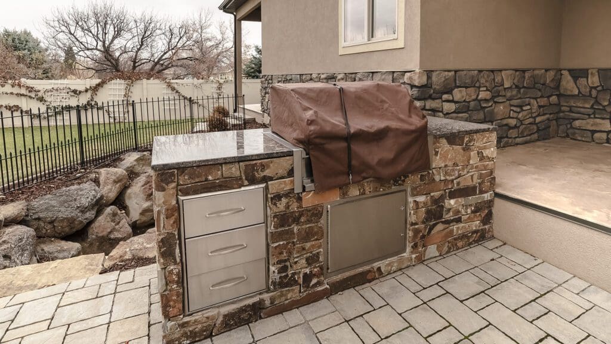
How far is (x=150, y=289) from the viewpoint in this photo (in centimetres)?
287

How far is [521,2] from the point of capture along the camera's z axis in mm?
5379

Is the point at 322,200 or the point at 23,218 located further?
the point at 23,218

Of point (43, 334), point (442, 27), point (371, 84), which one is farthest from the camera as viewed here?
point (442, 27)

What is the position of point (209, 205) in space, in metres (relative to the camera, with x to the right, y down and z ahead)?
(-0.59, 0.21, 2.31)

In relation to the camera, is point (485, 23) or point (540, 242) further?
point (485, 23)

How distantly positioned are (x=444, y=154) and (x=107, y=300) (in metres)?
2.88

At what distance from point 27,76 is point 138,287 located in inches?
677

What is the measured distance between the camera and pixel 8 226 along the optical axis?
4.71 metres

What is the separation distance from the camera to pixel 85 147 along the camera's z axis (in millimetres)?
7574

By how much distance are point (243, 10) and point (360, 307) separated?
10.6 meters

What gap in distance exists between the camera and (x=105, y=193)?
6.04 metres

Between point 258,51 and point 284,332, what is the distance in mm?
19086

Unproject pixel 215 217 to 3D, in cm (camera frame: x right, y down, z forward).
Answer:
(-56, 28, 234)

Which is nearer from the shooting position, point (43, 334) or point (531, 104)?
point (43, 334)

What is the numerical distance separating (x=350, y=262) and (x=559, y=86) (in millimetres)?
5567

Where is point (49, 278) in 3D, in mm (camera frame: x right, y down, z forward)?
(-2185, 905, 3213)

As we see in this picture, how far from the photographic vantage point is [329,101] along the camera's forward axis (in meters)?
2.71

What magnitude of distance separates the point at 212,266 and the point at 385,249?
140 centimetres

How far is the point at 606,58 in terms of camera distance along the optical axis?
5.55m

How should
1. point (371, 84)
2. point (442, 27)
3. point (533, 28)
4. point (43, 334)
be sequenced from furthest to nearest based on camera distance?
point (533, 28) → point (442, 27) → point (371, 84) → point (43, 334)

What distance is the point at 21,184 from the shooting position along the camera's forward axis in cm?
585

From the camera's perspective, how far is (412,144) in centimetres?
283
